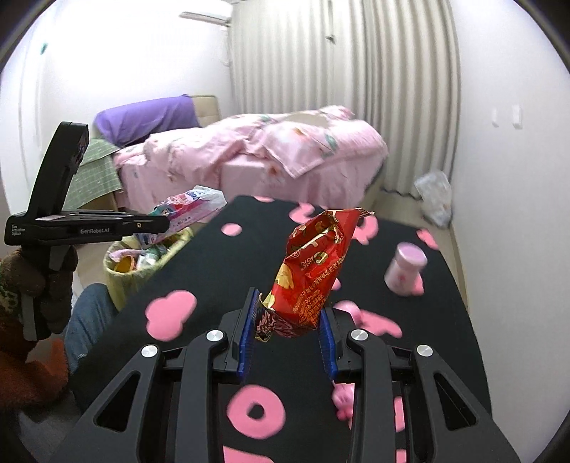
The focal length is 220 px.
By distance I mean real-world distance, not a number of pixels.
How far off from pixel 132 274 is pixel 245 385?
0.301m

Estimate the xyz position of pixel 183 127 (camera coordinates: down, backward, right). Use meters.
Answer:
(-1.206, -1.960, -1.089)

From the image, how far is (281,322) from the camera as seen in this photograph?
0.101 metres

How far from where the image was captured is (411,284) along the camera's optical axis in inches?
12.07

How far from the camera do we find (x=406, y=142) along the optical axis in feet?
5.878

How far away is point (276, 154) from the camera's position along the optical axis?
0.606m

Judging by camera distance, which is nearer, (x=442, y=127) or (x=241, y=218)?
(x=241, y=218)

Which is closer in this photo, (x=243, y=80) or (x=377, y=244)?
(x=377, y=244)

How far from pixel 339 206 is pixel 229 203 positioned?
33.9 centimetres

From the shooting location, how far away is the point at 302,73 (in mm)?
1961

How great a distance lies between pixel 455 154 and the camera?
1.537m

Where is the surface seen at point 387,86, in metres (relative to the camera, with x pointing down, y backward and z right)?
(-1.499, -1.602, 0.996)

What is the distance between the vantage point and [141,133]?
1576mm

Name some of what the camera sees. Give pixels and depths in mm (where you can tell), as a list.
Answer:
- crumpled red snack bag (312, 271): 98 mm
- bin (125, 271)

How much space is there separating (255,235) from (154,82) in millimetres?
2411

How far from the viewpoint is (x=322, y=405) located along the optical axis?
178 millimetres

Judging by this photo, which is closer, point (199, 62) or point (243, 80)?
point (199, 62)

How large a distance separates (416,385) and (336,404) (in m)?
0.166
